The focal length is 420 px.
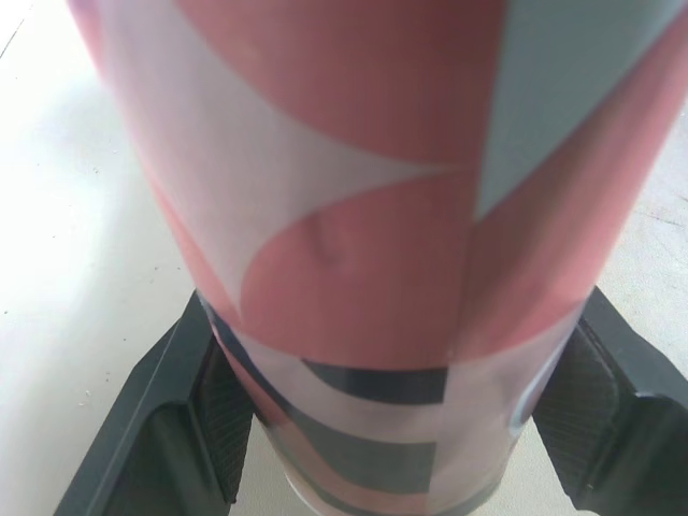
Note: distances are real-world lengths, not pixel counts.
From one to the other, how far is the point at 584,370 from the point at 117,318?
0.119 meters

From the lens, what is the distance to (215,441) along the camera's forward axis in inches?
2.46

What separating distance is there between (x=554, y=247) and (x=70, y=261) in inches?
5.56

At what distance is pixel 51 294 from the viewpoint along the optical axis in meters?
0.129

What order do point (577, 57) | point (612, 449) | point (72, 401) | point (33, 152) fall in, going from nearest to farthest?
1. point (577, 57)
2. point (612, 449)
3. point (72, 401)
4. point (33, 152)

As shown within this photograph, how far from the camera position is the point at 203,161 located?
49mm

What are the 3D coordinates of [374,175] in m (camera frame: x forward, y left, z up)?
(0.044, -0.003, 0.009)

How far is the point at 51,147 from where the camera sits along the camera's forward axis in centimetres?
16.4

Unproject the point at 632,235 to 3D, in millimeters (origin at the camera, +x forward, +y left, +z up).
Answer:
(128, -88, 7)

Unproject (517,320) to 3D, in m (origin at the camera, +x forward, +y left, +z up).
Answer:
(0.058, -0.024, -0.009)

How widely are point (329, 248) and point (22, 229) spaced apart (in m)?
0.144

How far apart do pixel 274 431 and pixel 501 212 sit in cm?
4.8

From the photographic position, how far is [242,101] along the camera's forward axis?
0.043 m

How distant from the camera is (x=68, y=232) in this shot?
0.141 m

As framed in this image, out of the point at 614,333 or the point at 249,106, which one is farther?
the point at 614,333

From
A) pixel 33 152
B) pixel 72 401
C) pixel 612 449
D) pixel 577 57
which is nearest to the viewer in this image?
pixel 577 57

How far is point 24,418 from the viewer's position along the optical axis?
0.109m

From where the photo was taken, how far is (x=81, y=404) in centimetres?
11.0

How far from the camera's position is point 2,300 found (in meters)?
0.129

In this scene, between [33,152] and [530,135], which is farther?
[33,152]

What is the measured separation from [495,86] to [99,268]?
132 mm

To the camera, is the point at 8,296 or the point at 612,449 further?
the point at 8,296

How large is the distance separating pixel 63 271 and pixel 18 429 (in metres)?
0.048
